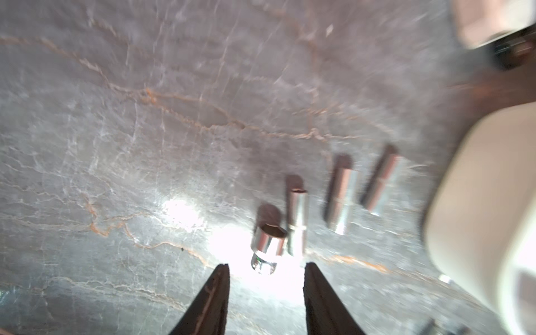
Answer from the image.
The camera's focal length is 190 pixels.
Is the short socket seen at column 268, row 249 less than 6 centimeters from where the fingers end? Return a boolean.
true

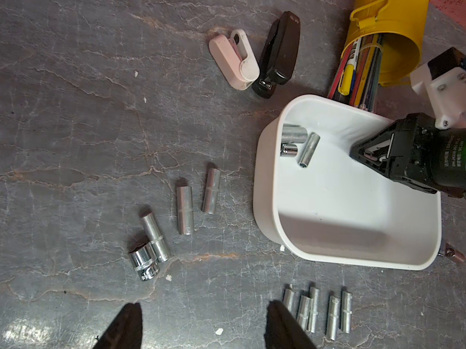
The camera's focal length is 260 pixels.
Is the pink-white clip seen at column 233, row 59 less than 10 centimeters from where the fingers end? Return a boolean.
false

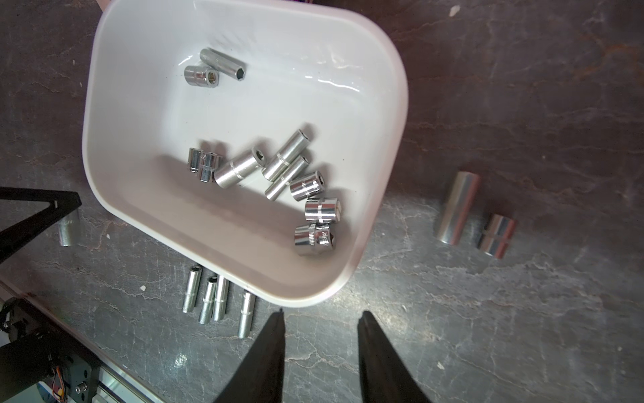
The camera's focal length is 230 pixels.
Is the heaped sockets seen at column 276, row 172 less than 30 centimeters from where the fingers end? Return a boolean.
true

